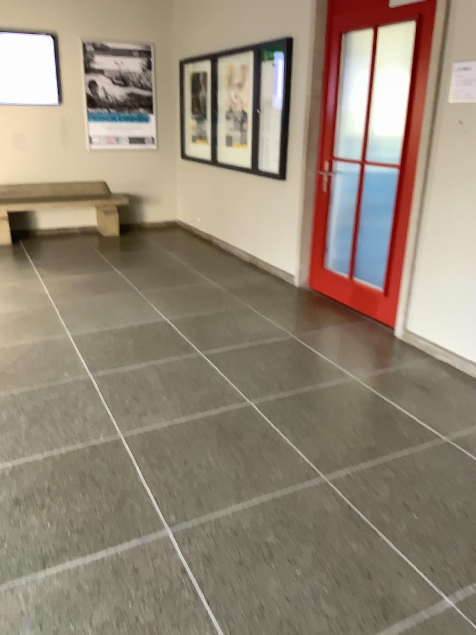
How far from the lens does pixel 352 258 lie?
4.12 m

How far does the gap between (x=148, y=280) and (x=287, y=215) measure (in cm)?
137

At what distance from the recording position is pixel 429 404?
2832 mm

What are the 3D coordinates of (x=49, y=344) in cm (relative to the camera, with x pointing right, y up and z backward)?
(-124, -19, -349)

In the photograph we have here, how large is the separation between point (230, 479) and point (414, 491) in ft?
2.46

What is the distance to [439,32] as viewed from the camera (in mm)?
3086

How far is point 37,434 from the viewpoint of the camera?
252 cm

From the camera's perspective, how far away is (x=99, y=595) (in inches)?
66.3

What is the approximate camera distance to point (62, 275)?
4.94m

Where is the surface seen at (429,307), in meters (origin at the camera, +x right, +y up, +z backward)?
(1.21, 0.05, -3.40)

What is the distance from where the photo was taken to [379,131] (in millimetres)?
3635

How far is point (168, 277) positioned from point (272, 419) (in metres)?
2.53

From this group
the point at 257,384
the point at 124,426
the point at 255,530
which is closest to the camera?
the point at 255,530

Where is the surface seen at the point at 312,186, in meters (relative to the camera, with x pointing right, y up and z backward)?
(0.60, 1.06, -4.36)

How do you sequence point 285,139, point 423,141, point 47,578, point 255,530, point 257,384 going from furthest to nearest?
1. point 285,139
2. point 423,141
3. point 257,384
4. point 255,530
5. point 47,578

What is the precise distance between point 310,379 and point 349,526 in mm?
1185

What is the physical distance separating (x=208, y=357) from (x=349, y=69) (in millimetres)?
2317

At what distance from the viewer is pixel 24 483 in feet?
7.17

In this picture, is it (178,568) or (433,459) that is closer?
(178,568)

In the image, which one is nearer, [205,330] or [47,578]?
[47,578]

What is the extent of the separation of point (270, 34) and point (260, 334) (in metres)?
2.69

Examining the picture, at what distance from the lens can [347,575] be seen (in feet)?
5.79

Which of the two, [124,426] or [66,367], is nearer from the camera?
[124,426]
